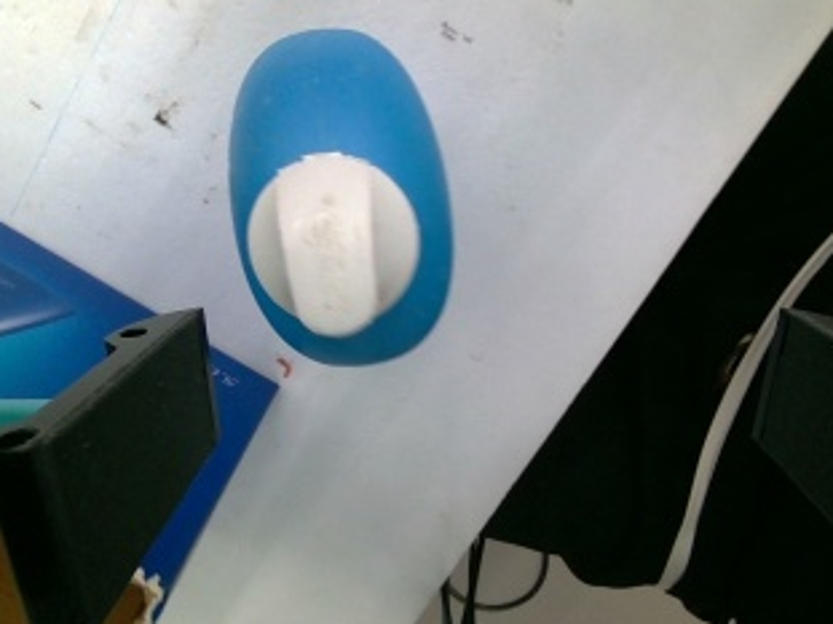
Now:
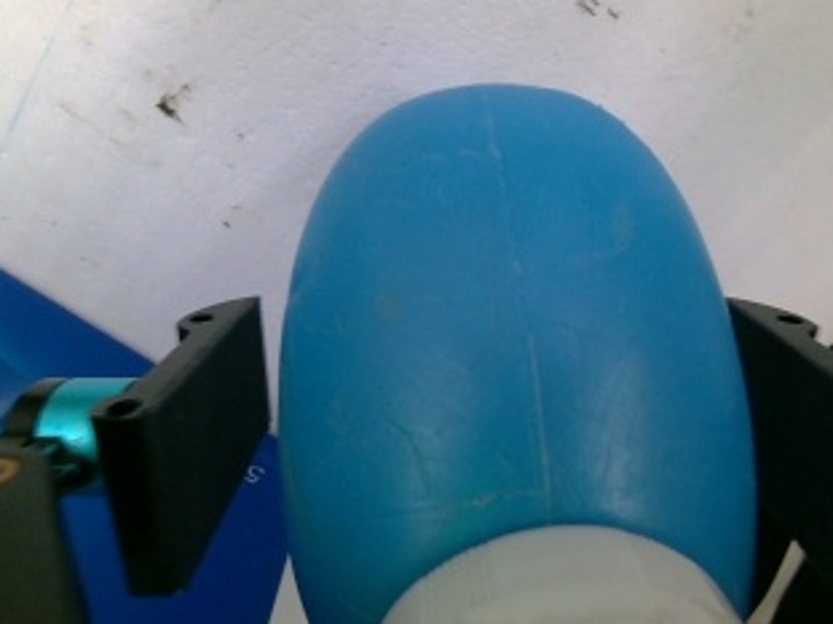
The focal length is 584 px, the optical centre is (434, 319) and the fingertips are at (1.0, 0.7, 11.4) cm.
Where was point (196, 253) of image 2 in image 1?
[184, 224]
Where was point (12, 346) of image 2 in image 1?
[55, 286]
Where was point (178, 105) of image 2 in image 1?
[169, 117]
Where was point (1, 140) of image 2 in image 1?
[41, 149]
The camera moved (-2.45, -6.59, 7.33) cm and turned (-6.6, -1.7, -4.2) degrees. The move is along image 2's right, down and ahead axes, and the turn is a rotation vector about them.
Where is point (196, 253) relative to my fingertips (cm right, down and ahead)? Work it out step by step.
Same point in image 1: (184, 224)
Lens distortion: small
Corrected for the turn = (184, 224) rotated by (6.6, 1.7, 4.2) degrees = (208, 137)
Disparity in y = 137 - 253 = -116 px
Pixels from centre = 137 - 319 = -182 px
Depth = (focal length * move down - pixels from centre * move ahead) / disparity = (584 * (-6.59) - (-182) * 7.33) / (-116) = (-3848.56 - (-1334.06)) / (-116) = -2514.5 / (-116) = 21.7 cm
Right of the camera = (x - centre x) * depth / focal length = (196 - 434) * 21.7 / 584 = -8.8 cm
Down from the camera = (y - centre y) * depth / focal length = (253 - 319) * 21.7 / 584 = -2.5 cm
From the fingertips = (right, down, depth) - fingertips = (-8.8, -2.5, 21.7) - (1.0, 0.7, 11.4) = (-9.8, -3.2, 10.3) cm
Between the fingers? no
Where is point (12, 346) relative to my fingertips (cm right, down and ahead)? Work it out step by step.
Same point in image 1: (55, 286)
Lens distortion: small
Corrected for the turn = (55, 286) rotated by (6.6, 1.7, 4.2) degrees = (79, 192)
Disparity in y = 192 - 346 = -154 px
Pixels from centre = 192 - 319 = -127 px
Depth = (focal length * move down - pixels from centre * move ahead) / disparity = (584 * (-6.59) - (-127) * 7.33) / (-154) = (-3848.56 - (-930.91)) / (-154) = -2917.65 / (-154) = 18.9 cm
Right of the camera ~ -13.8 cm
Down from the camera ~ 0.9 cm
From the fingertips = (right, down, depth) - fingertips = (-13.8, 0.9, 18.9) - (1.0, 0.7, 11.4) = (-14.8, 0.2, 7.5) cm
Between the fingers? no
